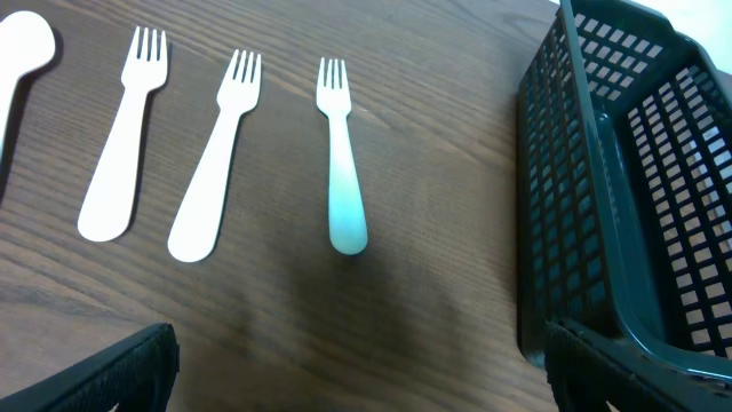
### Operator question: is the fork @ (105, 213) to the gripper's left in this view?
Yes

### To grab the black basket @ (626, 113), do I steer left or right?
Right

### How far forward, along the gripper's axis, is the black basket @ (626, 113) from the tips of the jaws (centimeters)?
27.3 centimeters

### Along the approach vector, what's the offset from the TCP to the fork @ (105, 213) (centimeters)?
9.9 centimeters

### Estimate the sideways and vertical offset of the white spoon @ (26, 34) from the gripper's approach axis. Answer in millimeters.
Left: 217 millimeters / up: 67 millimeters

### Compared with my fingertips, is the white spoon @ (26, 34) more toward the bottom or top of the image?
Top

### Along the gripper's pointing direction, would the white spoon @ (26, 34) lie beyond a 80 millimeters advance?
Yes

